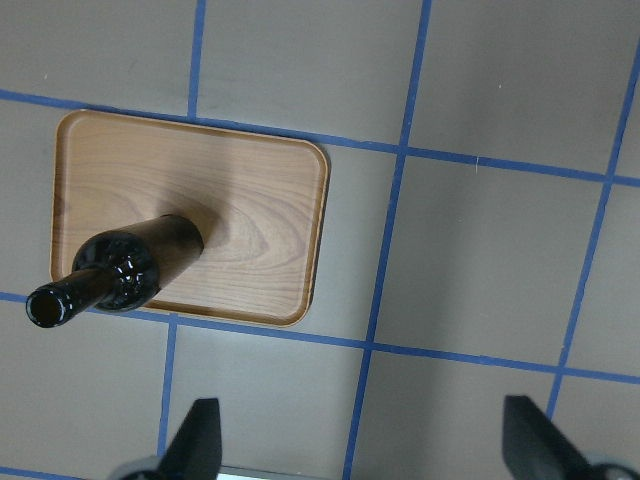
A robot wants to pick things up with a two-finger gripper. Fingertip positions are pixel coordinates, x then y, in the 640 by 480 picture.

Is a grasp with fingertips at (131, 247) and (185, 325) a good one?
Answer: No

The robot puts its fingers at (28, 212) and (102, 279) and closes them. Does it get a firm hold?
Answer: No

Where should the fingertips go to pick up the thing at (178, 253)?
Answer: [[44, 251], [106, 331]]

